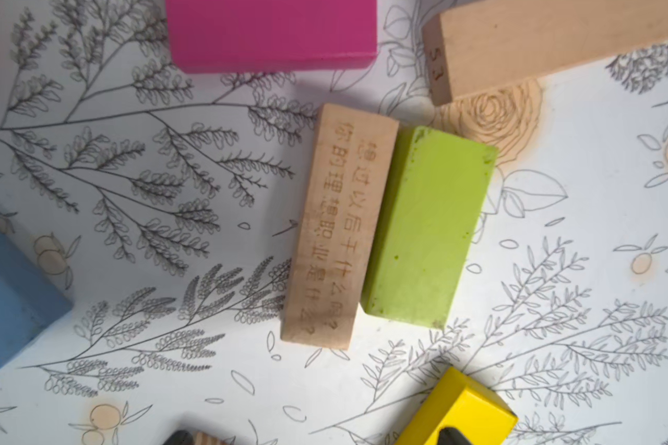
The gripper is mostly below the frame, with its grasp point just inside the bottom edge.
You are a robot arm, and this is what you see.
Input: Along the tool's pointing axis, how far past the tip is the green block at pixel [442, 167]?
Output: It's 4.8 centimetres.
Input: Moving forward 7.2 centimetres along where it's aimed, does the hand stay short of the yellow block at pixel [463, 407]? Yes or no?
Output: no
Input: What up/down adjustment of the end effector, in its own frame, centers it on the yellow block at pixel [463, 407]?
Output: You'd move 2.2 centimetres down.
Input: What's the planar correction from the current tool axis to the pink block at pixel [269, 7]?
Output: The in-plane displacement from the gripper axis to the pink block at pixel [269, 7] amounts to 1.2 centimetres left and 9.9 centimetres up.
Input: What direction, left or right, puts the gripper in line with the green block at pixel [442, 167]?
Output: Looks like right.
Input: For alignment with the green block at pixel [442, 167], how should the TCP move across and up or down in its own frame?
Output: The gripper should go 4.2 centimetres right and 5.8 centimetres up.
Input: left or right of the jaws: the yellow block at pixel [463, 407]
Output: Right, judging by the image.
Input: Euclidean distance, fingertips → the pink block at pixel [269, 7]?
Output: About 11.4 centimetres.
